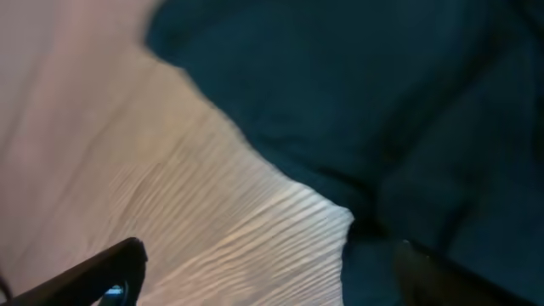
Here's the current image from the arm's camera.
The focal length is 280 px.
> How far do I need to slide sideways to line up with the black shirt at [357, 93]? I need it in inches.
2.6 inches right.
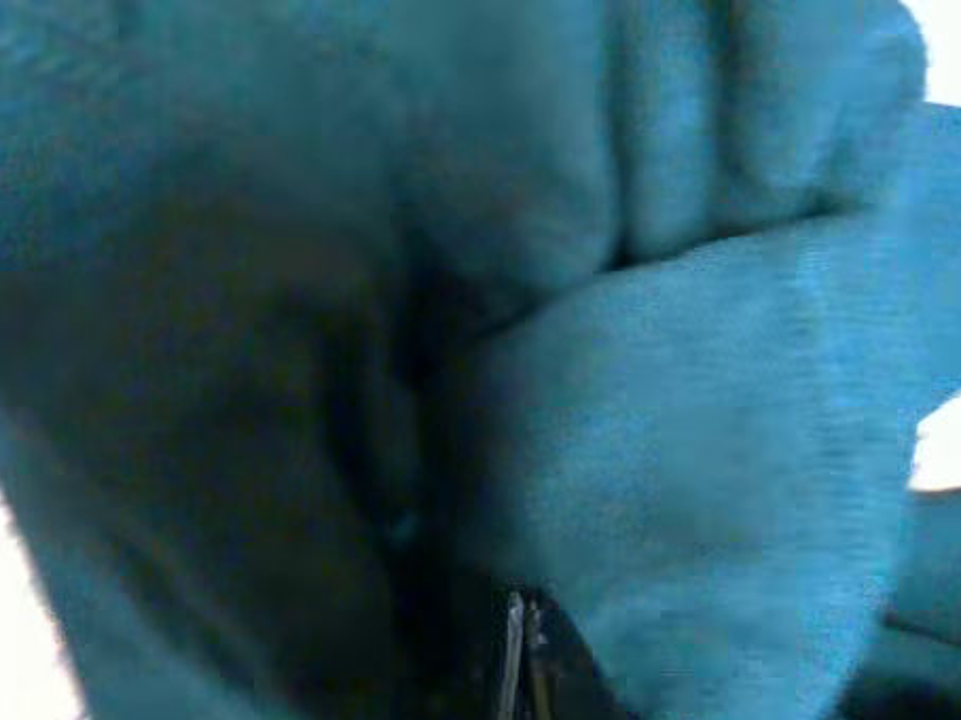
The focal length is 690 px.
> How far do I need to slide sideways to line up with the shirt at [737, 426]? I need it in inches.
1.3 inches right.
